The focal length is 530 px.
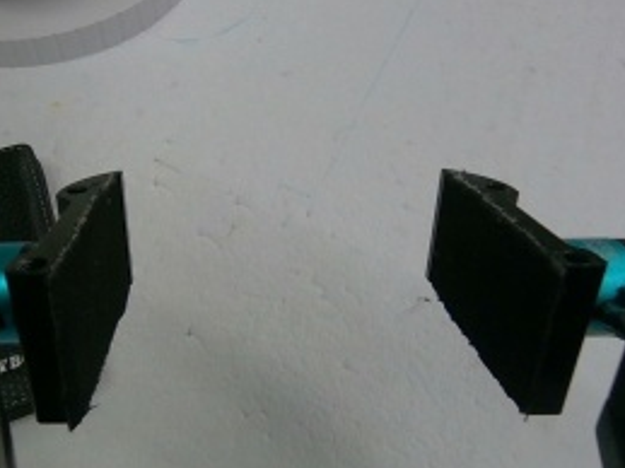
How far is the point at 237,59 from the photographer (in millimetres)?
239

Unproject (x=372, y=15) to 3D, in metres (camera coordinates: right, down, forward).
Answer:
(0.028, -0.107, 0.262)

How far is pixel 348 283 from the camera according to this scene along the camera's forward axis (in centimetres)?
18.8

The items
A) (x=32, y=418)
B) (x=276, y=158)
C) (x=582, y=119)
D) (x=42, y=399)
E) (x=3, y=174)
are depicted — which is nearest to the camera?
(x=42, y=399)

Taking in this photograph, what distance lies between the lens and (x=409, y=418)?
6.59 inches

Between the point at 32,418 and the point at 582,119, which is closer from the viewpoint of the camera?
the point at 32,418

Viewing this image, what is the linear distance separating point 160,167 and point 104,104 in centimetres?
4.3

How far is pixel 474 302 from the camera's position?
4.07 inches

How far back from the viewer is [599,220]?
0.214 meters

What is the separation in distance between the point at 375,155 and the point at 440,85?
2.04 inches

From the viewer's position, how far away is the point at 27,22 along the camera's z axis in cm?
22.0

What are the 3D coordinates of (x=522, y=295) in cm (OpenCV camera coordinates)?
(3.3, 1.0, 9.0)

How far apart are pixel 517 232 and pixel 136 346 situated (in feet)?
0.409

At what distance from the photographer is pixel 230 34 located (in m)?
0.246

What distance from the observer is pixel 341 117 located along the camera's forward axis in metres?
0.227

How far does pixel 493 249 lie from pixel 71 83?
0.199 m

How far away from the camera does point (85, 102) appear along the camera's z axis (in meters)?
0.217

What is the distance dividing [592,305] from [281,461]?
0.106 metres

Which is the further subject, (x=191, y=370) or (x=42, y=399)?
(x=191, y=370)

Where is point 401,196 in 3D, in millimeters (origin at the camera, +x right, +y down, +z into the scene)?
(34, -14, 210)

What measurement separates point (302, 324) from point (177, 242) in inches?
2.15

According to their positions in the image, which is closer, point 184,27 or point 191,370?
point 191,370

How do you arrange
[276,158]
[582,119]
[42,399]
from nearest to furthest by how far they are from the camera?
[42,399]
[276,158]
[582,119]
